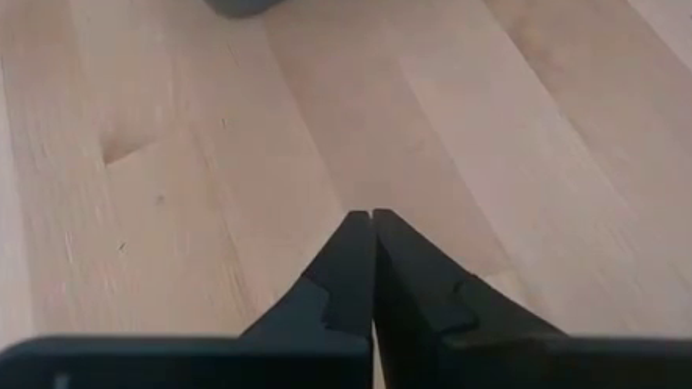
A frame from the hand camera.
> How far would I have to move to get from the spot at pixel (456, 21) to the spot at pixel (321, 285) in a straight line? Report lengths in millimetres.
About 178 millimetres apart.
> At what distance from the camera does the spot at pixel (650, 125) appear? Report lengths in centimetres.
Approximately 19.1 centimetres.
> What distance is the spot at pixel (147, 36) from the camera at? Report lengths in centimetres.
Approximately 24.9 centimetres.
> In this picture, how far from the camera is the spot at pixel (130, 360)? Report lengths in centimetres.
About 3.4 centimetres from the camera.
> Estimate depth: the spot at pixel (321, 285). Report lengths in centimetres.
Roughly 7.4 centimetres.
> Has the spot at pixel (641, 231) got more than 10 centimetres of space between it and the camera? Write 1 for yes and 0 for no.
1
